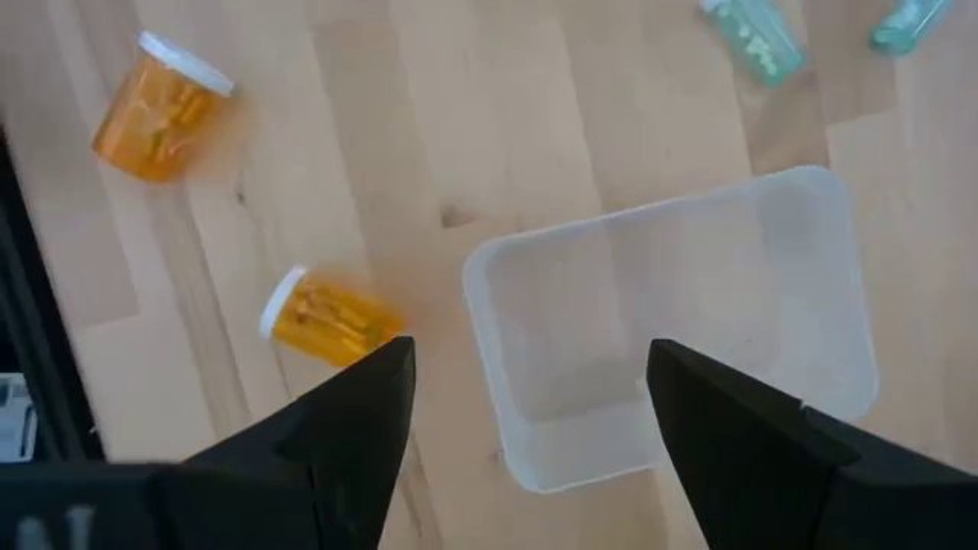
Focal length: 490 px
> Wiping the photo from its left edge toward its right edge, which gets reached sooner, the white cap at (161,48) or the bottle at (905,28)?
the white cap
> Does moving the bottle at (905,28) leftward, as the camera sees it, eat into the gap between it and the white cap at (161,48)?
yes
